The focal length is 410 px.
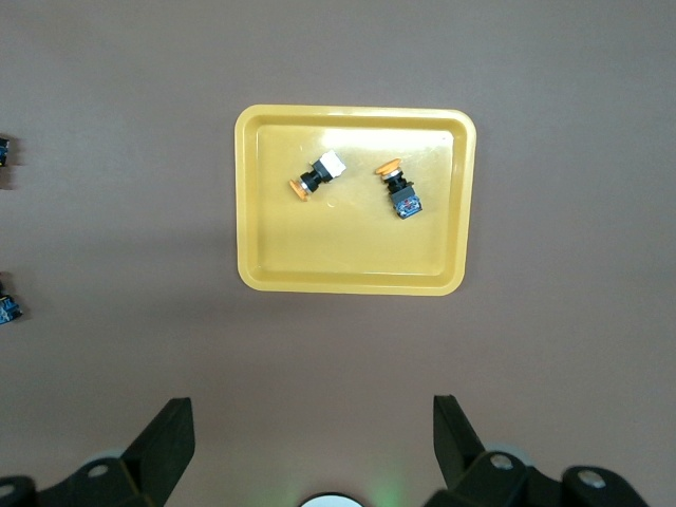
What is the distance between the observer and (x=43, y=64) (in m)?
0.575

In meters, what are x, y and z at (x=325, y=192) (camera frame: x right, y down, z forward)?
(-0.021, -0.092, 0.603)

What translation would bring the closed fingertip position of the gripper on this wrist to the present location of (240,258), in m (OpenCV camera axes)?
(-0.135, -0.055, 0.434)

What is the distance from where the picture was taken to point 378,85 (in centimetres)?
57.1

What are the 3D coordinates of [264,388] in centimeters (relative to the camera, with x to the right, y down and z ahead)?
(-12.4, 21.8, 66.9)

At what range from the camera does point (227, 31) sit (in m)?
0.561

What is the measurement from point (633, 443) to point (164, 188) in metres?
0.858

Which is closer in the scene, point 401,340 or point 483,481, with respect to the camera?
point 483,481

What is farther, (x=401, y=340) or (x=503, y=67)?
(x=401, y=340)

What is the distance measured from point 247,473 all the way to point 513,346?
497 mm

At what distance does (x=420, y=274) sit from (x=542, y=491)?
0.531 meters

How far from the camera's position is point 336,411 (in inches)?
26.54

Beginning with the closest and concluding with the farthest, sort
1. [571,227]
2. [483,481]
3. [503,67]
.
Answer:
[483,481], [503,67], [571,227]

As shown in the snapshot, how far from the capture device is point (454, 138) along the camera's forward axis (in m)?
0.580

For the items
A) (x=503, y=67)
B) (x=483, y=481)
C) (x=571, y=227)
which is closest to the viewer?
(x=483, y=481)

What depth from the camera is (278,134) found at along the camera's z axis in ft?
1.925

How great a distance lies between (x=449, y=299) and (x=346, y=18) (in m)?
0.430

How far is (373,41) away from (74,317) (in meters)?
0.623

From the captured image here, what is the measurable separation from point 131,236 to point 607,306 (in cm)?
74.2

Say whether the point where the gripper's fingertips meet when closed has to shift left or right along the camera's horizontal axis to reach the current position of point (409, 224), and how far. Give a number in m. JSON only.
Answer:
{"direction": "right", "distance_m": 0.113}

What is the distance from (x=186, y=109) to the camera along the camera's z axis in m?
0.584

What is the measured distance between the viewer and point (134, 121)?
0.588 m

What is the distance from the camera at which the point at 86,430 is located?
69.3cm

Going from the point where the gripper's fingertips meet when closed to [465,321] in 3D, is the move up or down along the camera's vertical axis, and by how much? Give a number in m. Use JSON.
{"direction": "down", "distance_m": 0.044}

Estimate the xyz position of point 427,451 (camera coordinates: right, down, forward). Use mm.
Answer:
(146, 331, 686)

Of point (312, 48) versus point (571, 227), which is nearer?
point (312, 48)

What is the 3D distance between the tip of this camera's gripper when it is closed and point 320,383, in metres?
0.524
